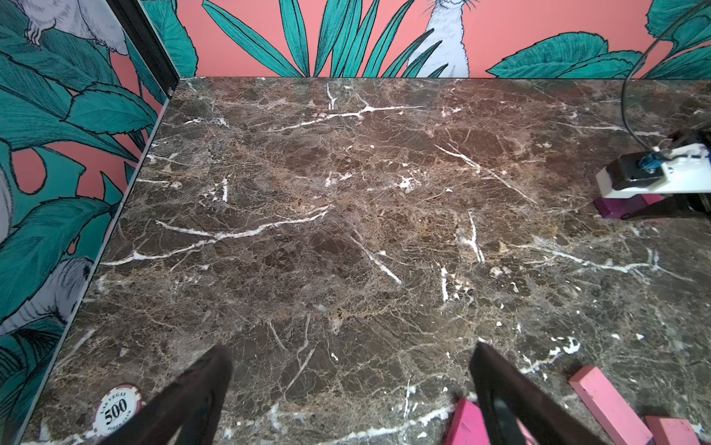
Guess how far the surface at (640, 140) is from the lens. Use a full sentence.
From where the picture was taken, the surface at (640, 140) is about 42.4 centimetres away.
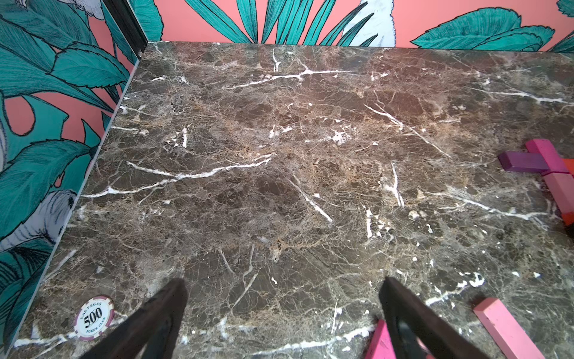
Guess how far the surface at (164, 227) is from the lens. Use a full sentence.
From where the picture was taken, the surface at (164, 227) is about 27.8 centimetres away.
